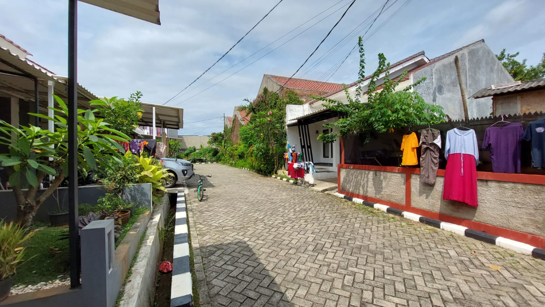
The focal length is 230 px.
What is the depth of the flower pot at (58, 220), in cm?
323.0
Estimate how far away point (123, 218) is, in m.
3.531
